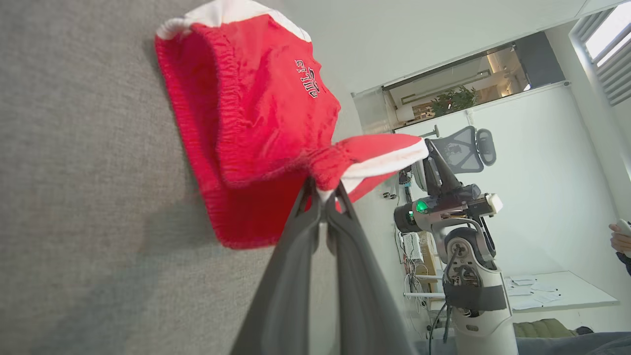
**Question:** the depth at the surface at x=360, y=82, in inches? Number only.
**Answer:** 46.1

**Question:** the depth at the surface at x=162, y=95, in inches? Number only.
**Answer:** 5.2

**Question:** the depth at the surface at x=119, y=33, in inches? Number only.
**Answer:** 4.4

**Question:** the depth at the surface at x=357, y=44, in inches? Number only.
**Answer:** 35.9

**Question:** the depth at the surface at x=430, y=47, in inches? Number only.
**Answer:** 38.4

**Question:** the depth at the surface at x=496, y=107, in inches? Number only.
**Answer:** 124.4

